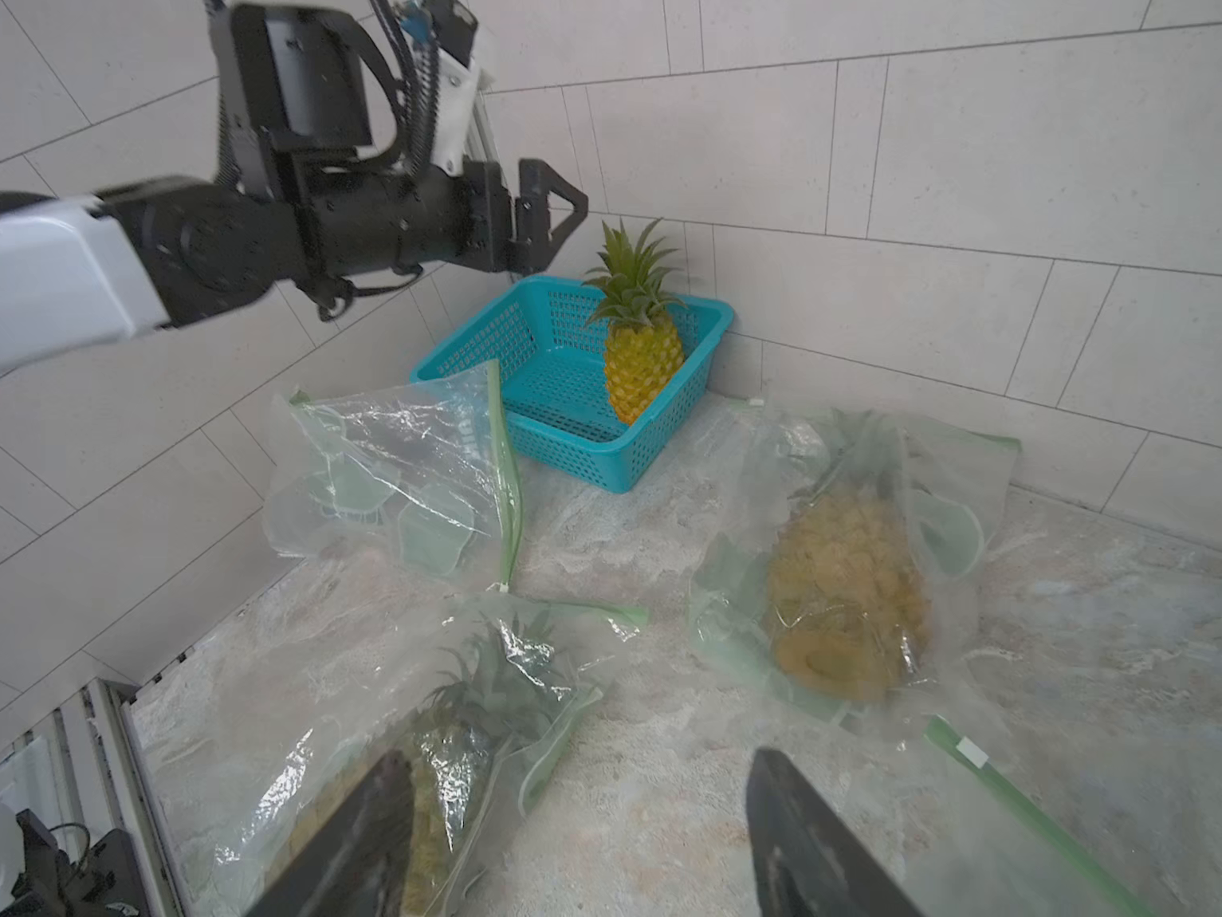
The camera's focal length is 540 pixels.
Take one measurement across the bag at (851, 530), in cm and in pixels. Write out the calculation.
Physical span ~ 24.1 cm
Opposite edges: (807, 710), (880, 413)
Apparent span = sqrt((880 - 807)**2 + (710 - 413)**2) = 306 px
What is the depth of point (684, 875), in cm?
37.1
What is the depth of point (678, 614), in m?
0.502
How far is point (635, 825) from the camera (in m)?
0.398
